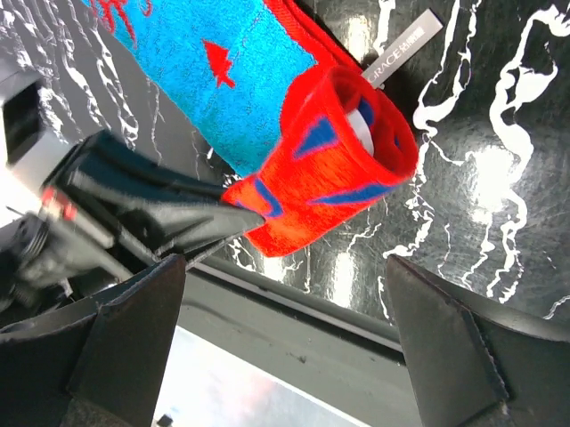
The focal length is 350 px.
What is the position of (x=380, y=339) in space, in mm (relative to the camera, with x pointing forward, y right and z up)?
(317, 84, -111)

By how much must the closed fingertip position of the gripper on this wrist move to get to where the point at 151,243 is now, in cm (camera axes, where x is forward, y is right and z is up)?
(8.8, -9.1, 0.2)

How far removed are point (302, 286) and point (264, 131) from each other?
0.494 ft

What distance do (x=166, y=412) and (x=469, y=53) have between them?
2.826 feet

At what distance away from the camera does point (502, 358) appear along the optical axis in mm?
69

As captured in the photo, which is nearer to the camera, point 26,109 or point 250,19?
point 26,109

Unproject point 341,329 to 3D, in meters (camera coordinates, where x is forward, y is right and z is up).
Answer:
(0.339, 0.052, -0.109)

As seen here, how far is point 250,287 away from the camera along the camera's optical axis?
38.0 centimetres

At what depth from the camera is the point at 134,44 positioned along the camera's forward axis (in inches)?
11.07

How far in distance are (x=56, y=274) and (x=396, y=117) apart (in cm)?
24.0

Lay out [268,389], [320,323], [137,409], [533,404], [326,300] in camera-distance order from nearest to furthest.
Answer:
[533,404], [137,409], [326,300], [320,323], [268,389]

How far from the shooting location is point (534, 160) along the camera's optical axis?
0.609ft

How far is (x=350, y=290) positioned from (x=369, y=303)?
19mm

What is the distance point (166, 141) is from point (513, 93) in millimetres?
279

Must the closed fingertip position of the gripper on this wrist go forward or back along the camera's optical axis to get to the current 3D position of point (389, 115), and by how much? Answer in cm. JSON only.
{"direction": "forward", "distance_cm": 2.8}

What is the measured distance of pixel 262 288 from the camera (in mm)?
370

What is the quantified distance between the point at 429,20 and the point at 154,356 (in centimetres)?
20.1

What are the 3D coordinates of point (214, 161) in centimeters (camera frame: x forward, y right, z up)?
(31.2, -6.6, 5.0)

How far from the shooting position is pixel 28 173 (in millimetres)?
191

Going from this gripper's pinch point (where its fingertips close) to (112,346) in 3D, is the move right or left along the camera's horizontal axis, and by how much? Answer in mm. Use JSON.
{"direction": "left", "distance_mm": 43}

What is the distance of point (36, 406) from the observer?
0.207 ft

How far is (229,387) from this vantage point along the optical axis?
52.5 cm

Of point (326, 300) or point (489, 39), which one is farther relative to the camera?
point (326, 300)

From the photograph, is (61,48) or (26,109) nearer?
(26,109)

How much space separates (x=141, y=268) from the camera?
0.237 metres

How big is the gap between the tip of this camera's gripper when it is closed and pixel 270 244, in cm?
10.4

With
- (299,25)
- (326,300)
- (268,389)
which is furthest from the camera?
(268,389)
